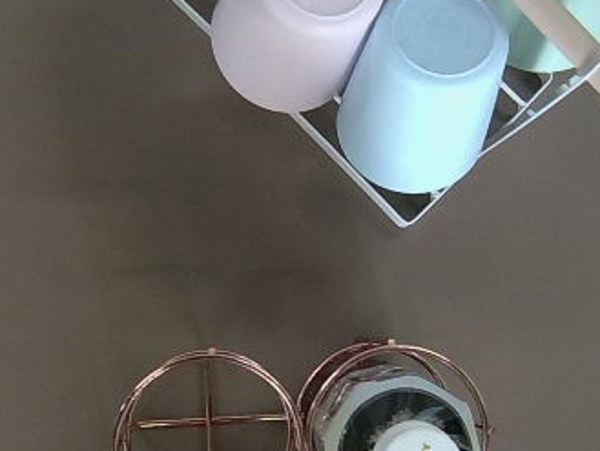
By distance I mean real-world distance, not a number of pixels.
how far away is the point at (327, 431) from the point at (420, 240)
8 inches
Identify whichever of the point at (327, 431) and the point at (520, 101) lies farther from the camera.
The point at (520, 101)
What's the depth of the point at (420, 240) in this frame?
20 inches
